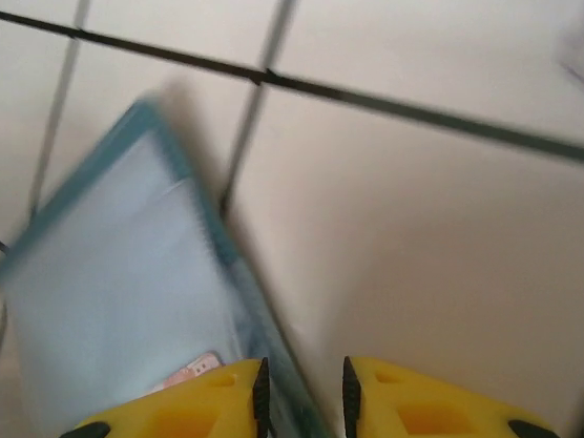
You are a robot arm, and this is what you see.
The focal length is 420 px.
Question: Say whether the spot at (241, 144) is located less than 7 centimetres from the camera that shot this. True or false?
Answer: False

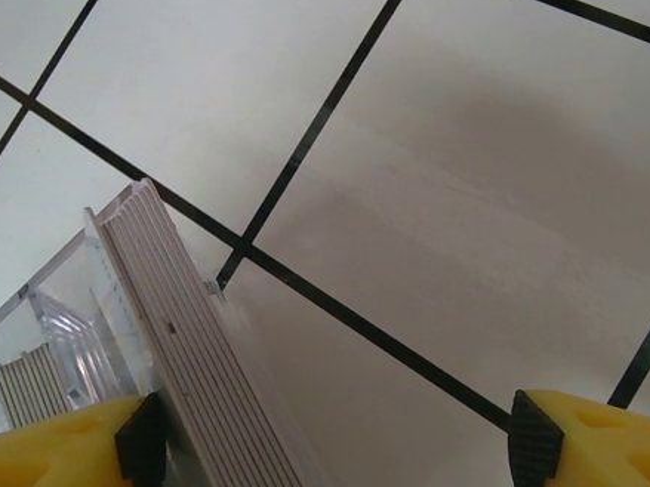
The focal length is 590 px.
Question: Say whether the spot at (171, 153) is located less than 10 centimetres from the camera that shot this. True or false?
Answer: False

